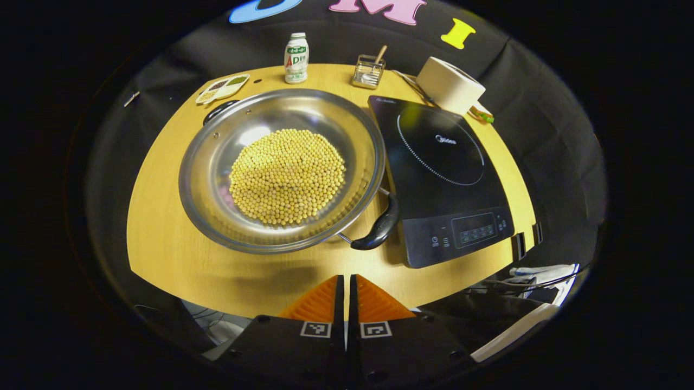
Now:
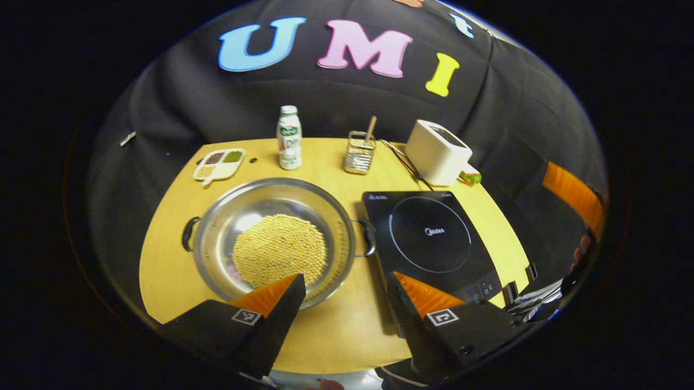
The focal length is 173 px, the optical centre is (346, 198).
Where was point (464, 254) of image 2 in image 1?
[478, 173]
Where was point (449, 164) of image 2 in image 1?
[461, 94]
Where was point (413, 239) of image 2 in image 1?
[423, 140]
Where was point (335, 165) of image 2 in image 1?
[342, 81]
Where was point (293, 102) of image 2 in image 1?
[302, 31]
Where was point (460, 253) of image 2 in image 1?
[472, 169]
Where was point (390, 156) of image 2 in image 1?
[400, 82]
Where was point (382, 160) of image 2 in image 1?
[392, 82]
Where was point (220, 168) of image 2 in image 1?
[223, 90]
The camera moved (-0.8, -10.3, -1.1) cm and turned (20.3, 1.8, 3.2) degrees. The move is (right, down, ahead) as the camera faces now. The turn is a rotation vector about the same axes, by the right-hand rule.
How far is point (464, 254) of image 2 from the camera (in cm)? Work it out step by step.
Same point in image 1: (478, 173)
Lens distortion: too large to triangulate
Estimated depth ≈ 27.1 cm
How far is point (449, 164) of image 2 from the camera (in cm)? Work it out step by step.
Same point in image 1: (461, 94)
Lens distortion: too large to triangulate
Estimated depth ≈ 42.7 cm
